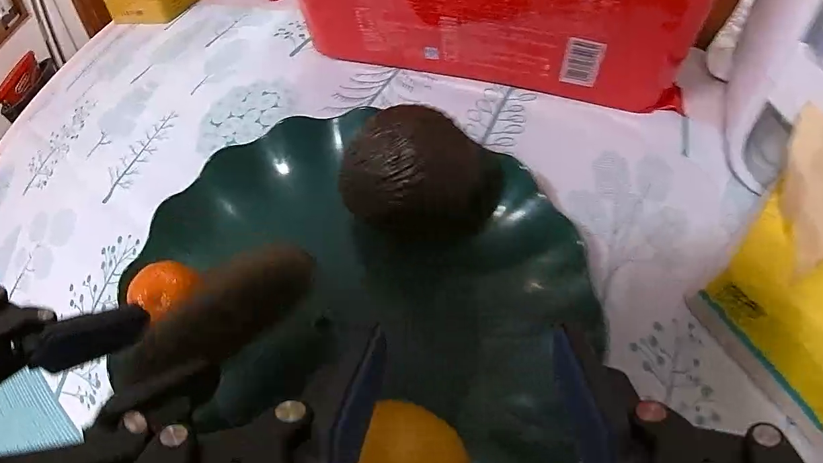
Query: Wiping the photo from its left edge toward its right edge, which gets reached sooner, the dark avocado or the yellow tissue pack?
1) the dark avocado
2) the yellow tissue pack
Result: 1
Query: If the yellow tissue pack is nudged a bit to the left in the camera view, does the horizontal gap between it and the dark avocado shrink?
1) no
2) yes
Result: 2
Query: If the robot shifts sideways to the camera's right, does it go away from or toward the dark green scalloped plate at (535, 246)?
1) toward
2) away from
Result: 1
